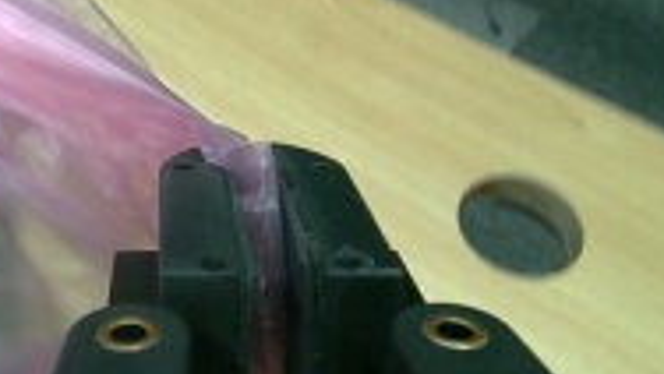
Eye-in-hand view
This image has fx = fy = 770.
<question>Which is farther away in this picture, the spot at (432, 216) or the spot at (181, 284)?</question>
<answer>spot at (432, 216)</answer>
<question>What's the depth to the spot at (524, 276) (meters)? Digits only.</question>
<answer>0.321</answer>
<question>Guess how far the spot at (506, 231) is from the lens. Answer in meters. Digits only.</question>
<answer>0.334</answer>
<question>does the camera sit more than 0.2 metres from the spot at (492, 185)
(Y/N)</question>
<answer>Y.</answer>
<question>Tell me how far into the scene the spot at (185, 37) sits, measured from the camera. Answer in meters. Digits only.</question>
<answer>0.376</answer>
